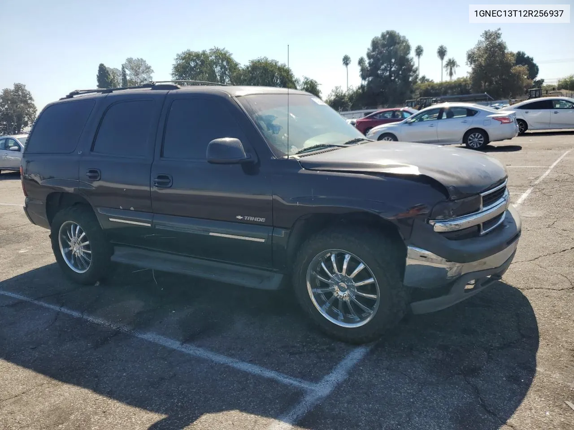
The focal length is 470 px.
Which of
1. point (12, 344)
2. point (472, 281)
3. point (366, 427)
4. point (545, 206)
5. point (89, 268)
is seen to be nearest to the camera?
point (366, 427)

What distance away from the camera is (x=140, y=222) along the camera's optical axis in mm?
4551

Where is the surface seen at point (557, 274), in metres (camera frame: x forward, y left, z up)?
(4.59, -2.66, -0.58)

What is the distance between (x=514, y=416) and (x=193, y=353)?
2.22 metres

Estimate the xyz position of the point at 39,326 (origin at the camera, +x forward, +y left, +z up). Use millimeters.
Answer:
(4254, 2255, -1016)

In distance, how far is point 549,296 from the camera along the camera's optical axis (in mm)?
4113

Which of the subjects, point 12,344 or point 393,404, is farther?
point 12,344

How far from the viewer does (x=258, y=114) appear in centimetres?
404

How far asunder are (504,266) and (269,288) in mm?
1811

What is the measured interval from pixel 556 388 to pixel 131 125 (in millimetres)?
4178

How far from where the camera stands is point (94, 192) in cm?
484

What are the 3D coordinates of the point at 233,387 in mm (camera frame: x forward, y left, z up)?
(3117, 358, -1155)

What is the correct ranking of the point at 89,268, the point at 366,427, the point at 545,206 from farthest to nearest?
the point at 545,206 > the point at 89,268 > the point at 366,427

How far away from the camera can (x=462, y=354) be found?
131 inches

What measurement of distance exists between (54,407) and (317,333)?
76.0 inches

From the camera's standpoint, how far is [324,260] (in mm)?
3580

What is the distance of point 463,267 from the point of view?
3215mm

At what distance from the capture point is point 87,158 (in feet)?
16.1

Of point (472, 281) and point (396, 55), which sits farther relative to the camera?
point (396, 55)

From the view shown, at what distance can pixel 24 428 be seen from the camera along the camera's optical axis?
2844mm

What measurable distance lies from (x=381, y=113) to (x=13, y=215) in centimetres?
1704

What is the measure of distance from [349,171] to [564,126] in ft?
59.7

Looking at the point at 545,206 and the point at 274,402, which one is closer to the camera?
the point at 274,402
